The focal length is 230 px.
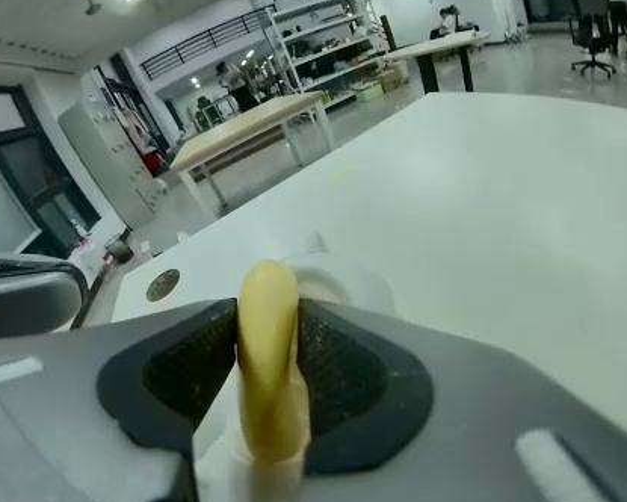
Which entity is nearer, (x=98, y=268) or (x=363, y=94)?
(x=98, y=268)

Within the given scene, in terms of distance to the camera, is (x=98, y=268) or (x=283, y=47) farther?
(x=283, y=47)

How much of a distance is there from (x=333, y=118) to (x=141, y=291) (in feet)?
10.658

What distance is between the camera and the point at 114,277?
67.59 inches

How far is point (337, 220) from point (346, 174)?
0.099 metres

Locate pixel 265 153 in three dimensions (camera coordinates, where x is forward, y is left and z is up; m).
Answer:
(2.754, 0.619, 1.269)

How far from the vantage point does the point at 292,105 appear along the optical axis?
1.052m

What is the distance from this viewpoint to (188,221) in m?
2.045

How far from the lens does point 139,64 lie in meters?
2.465

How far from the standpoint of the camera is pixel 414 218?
0.705 feet

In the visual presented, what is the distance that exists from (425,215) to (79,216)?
3.397m

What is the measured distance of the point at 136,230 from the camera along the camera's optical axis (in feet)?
7.744

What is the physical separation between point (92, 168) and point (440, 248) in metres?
3.183

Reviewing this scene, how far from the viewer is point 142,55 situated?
2391 millimetres

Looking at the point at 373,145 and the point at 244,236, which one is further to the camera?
the point at 373,145

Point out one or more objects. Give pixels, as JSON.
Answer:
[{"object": "soap", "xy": [271, 371]}]

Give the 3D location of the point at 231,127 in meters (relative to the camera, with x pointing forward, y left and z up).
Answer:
(1.194, 0.492, 0.745)

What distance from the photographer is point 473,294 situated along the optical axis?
0.149 metres
